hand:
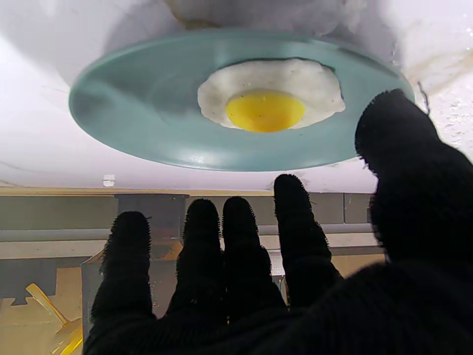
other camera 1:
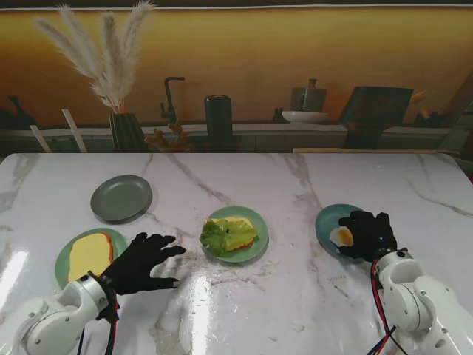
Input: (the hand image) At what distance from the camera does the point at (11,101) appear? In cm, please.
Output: Roughly 16.9 centimeters.
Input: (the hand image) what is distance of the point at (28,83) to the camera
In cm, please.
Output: Roughly 14.8 centimeters.
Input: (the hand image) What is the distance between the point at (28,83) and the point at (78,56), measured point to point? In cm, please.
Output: Looks like 4.7 centimeters.
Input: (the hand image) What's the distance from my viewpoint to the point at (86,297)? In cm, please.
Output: Looks like 43.4 centimeters.
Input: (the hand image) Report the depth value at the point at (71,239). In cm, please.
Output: Roughly 45.0 centimeters from the viewpoint.
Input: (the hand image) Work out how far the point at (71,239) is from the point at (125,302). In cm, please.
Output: The distance is about 41.6 centimeters.
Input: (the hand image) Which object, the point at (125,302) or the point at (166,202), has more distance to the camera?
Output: That's the point at (166,202).
